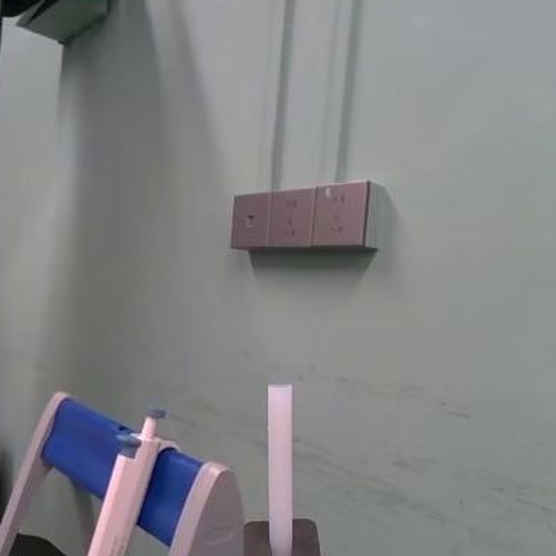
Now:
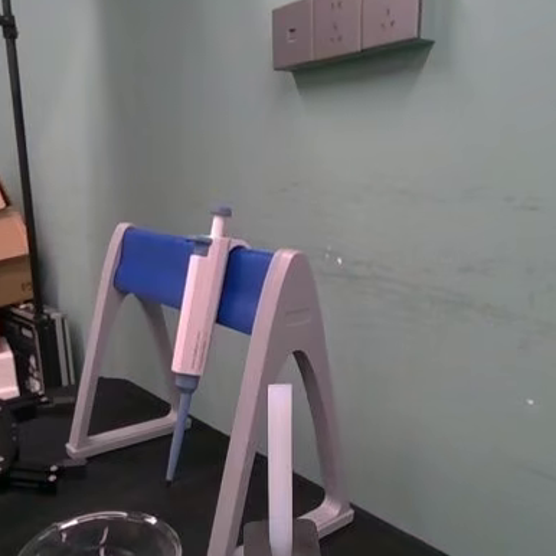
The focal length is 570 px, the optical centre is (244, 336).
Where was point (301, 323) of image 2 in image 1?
[223, 540]
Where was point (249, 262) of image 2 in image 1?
[177, 469]
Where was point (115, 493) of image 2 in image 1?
out of view
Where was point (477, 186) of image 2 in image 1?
[412, 386]
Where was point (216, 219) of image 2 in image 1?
[149, 420]
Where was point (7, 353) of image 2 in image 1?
out of view
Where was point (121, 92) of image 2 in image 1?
[87, 238]
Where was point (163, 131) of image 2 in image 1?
[122, 281]
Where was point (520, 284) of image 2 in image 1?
[451, 487]
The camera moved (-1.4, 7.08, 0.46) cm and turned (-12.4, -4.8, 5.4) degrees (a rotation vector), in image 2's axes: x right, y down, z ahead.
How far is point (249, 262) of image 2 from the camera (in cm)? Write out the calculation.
In image 1: (177, 469)
Lens distortion: small
Without the rotation = (177, 469) rotated by (12.4, 4.8, -5.4) degrees = (233, 346)
Disparity in y = 346 - 262 = 84 px
Pixels from centre = 346 - 336 = 10 px
Depth = (focal length * move down - pixels from centre * move ahead) / disparity = (570 * 7.08 - 10 * 0.46) / 84 = (4035.6 - 4.6) / 84 = 4031 / 84 = 48.0 cm
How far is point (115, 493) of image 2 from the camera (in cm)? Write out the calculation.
In image 1: out of view, so can't triangulate
Depth by eye: about 60.9 cm
